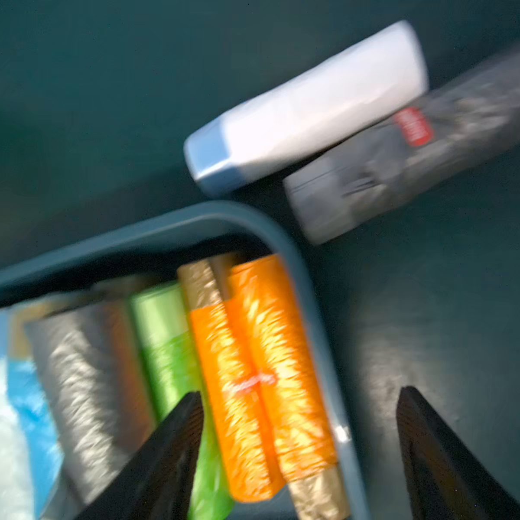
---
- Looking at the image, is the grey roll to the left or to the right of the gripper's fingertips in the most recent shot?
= right
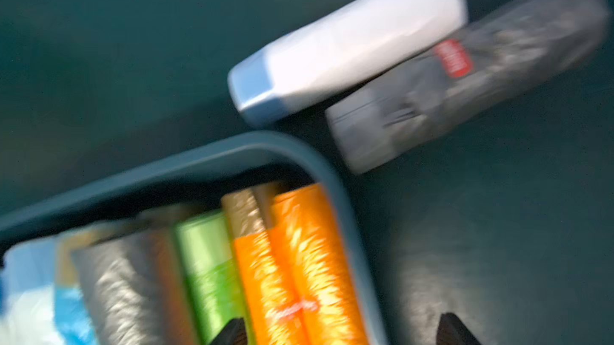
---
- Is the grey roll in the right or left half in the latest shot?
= right
